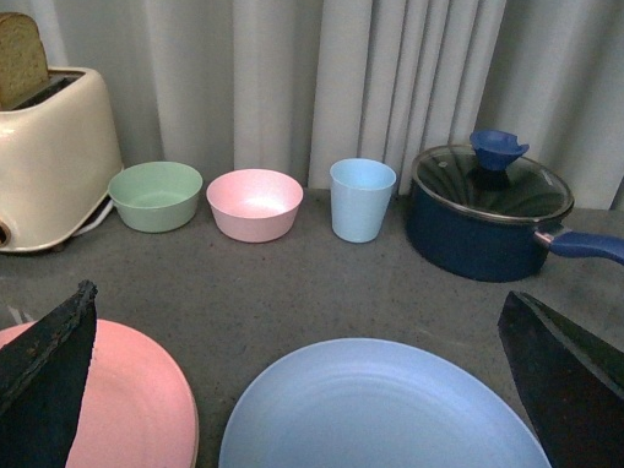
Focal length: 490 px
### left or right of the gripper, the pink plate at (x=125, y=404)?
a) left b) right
a

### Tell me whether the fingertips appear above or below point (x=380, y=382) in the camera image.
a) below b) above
b

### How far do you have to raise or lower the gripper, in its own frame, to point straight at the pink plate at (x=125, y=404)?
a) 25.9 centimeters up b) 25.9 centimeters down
b

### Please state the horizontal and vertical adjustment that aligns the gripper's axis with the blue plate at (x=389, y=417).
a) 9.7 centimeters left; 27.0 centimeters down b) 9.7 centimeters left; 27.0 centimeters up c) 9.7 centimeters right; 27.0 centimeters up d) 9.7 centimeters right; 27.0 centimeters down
d

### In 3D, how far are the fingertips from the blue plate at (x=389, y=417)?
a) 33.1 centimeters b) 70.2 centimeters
a

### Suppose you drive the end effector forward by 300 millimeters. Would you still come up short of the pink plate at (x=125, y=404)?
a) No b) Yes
a

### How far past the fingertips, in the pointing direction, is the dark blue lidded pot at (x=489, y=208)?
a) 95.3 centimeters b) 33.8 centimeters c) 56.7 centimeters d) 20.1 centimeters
b

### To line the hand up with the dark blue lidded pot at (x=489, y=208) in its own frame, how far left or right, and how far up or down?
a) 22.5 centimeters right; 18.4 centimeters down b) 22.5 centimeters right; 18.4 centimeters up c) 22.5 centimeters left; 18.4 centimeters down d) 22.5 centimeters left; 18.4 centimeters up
a

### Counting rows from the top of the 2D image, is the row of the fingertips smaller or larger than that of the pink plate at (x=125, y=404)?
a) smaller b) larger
a

